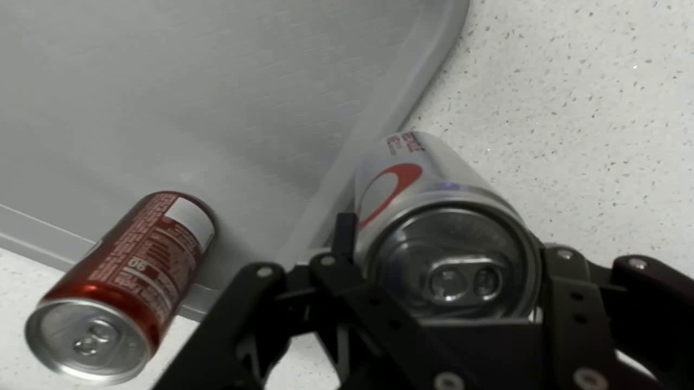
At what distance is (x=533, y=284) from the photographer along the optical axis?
0.128 m

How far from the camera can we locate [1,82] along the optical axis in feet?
0.756

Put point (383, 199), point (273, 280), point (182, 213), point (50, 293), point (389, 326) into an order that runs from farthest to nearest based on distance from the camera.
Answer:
point (182, 213), point (50, 293), point (383, 199), point (273, 280), point (389, 326)

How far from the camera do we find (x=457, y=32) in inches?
8.10

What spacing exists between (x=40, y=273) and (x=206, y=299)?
0.126m

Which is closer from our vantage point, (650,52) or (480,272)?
(480,272)

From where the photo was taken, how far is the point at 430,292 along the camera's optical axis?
129 millimetres

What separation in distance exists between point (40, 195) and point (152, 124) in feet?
0.322

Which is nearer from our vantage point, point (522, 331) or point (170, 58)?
point (522, 331)

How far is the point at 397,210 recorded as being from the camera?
127mm

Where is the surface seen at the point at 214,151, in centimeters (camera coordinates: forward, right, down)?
(25.1, -8.6, -2.5)

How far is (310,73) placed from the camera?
9.03 inches

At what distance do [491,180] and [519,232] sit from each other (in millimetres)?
144

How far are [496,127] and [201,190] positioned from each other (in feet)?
0.639

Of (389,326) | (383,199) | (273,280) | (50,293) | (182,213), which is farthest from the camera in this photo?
(182,213)

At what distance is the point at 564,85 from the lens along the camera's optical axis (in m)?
0.235

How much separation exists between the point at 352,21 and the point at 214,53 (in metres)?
0.080

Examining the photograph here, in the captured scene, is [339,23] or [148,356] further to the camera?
[339,23]

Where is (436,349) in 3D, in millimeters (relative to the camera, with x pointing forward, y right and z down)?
(76, 16, 31)

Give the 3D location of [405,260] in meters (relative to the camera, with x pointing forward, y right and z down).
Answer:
(0.129, 0.018, 0.023)

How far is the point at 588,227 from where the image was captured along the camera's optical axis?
0.913 feet

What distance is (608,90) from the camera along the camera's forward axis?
236mm

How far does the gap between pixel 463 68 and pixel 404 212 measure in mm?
139
